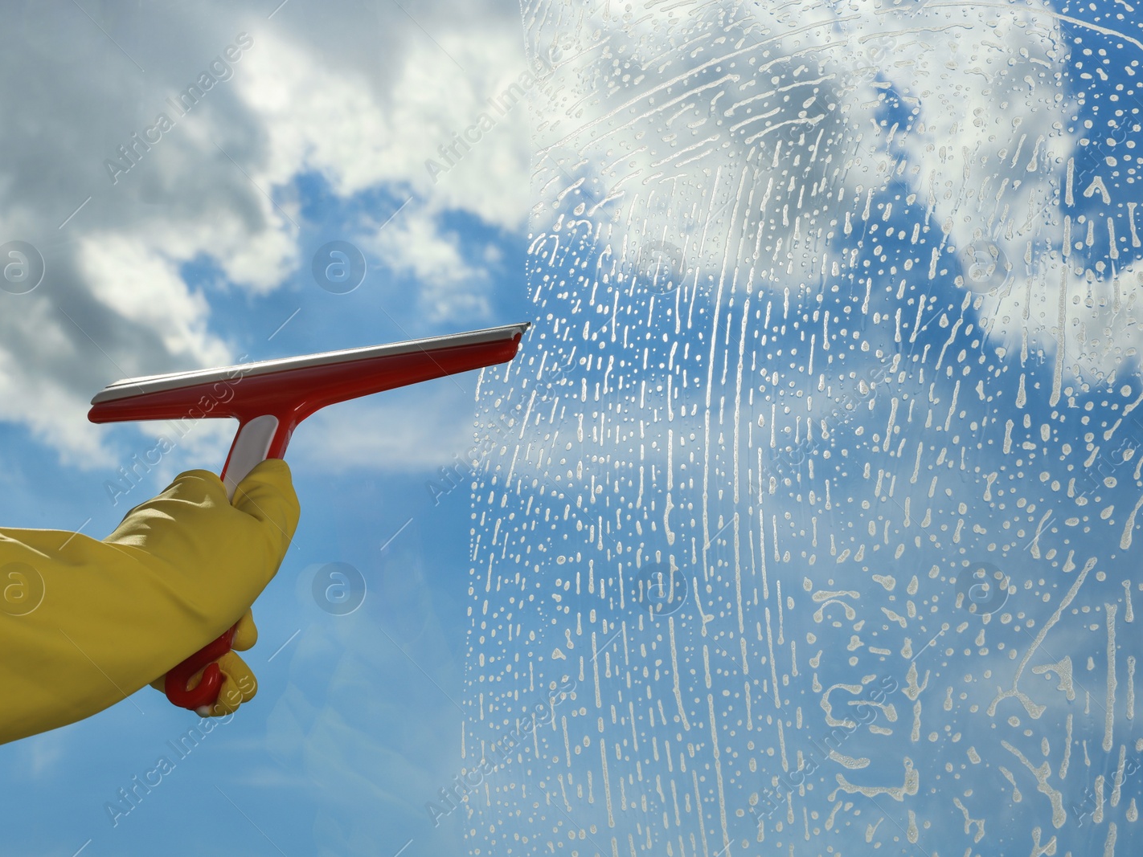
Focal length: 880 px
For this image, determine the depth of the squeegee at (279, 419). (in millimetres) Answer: 470 mm
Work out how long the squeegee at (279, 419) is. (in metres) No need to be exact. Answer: 0.27 m
